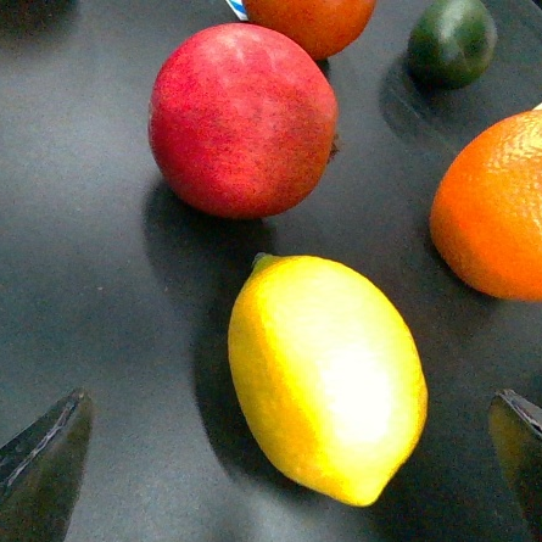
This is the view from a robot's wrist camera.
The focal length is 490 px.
### If the image is rotated 180 degrees, which side of the lemon does the small dark green fruit near [451, 38] end up on: right or left?
Options: right | left
left

### If the camera moved only as far as the lemon is away, would it still fall short of the orange near [541, 201]?
Options: yes | no
yes

### To set a cup at the far left of the pair in the image, next to which object should it go, the lemon or the small dark green fruit near [451, 38]?
Options: the small dark green fruit | the lemon
the lemon

### If objects in the photo were listed from top to bottom, which of the lemon or the small dark green fruit near [451, 38] would come earlier?
Options: the lemon | the small dark green fruit
the small dark green fruit

### If the arm adds an item to the right end of the row formed by the red round fruit near [240, 116] and the orange near [541, 201], which one does it go next to, the red round fruit near [240, 116] or the orange near [541, 201]?
Options: the red round fruit | the orange
the orange

